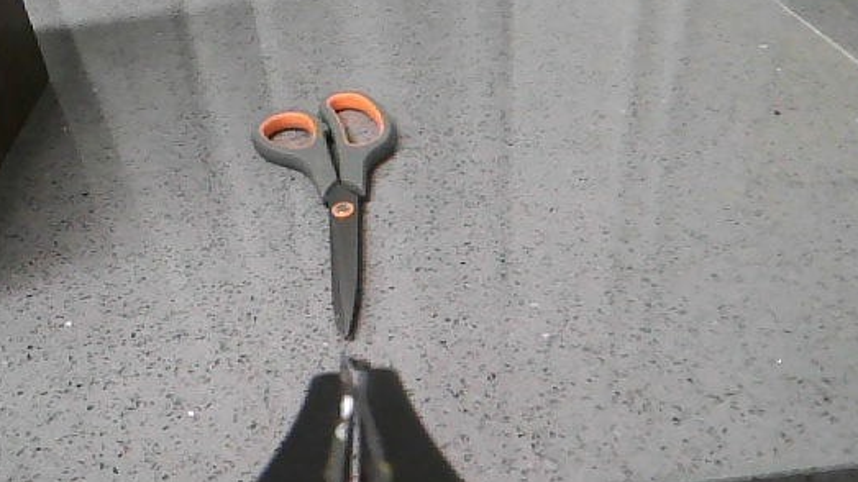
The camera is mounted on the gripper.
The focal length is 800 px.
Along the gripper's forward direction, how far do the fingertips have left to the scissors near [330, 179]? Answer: About 28.8cm.
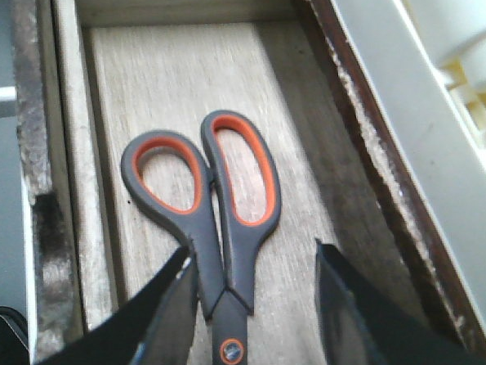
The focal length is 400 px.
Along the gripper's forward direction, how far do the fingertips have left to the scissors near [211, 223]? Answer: About 7.3cm.
